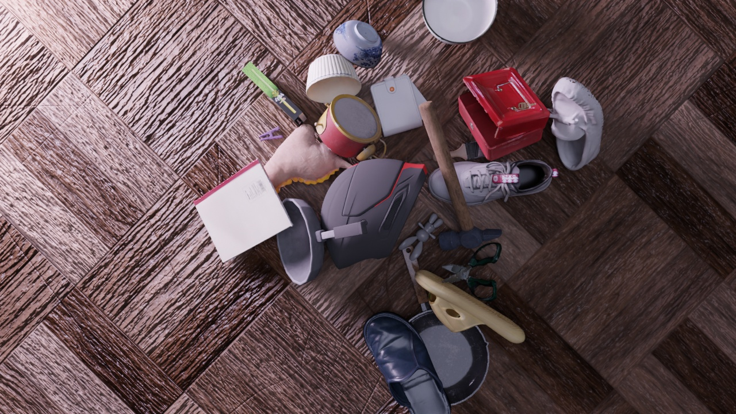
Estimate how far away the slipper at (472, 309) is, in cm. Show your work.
Opposite edges: (414, 277), (522, 341)
Actual size across the line of sight ≈ 25.7 cm
Size in pixels = √((522 − 414)² + (341 − 277)²) = 126 px
Focal length ≈ 530 px
Depth = focal length × actual size ÷ size in pixels = 530 × 25.7 ÷ 126 = 108.1 cm
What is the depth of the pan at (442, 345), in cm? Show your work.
Opposite edges: (406, 248), (477, 391)
Actual size across the line of sight ≈ 34.4 cm
Size in pixels = √((477 − 406)² + (391 − 248)²) = 160 px
Depth = focal length × actual size ÷ size in pixels = 530 × 34.4 ÷ 160 = 114.0 cm
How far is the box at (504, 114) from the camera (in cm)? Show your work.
Opposite edges: (482, 73), (524, 147)
Actual size across the line of sight ≈ 17.4 cm
Size in pixels = √((524 − 482)² + (147 − 73)²) = 85 px
Depth = focal length × actual size ÷ size in pixels = 530 × 17.4 ÷ 85 = 108.5 cm
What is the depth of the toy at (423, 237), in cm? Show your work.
Opposite edges: (442, 220), (409, 258)
Actual size across the line of sight ≈ 10.7 cm
Size in pixels = √((442 − 409)² + (258 − 220)²) = 50 px
Depth = focal length × actual size ÷ size in pixels = 530 × 10.7 ÷ 50 = 113.4 cm
